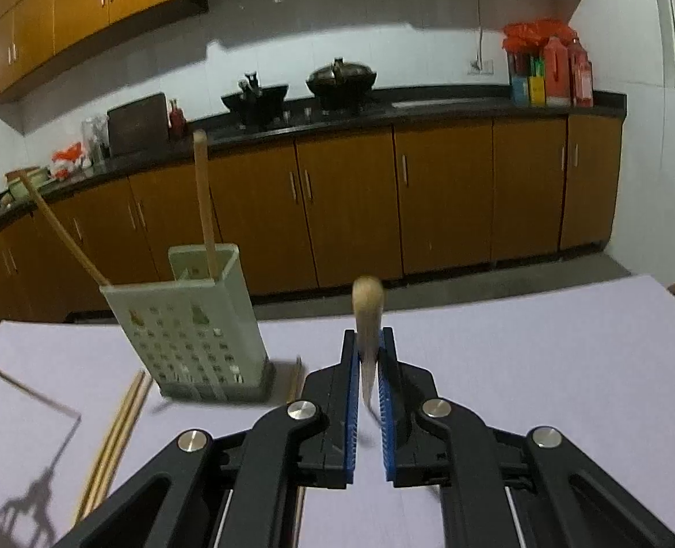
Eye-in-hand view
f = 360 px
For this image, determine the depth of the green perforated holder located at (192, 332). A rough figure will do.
Roughly 1 ft
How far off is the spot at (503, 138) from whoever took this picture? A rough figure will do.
Roughly 4 ft
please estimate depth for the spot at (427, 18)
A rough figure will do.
Roughly 5 ft
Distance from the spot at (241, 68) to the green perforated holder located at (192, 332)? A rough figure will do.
Roughly 6 ft
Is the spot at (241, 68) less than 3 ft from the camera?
No
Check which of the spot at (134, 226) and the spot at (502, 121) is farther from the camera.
The spot at (134, 226)
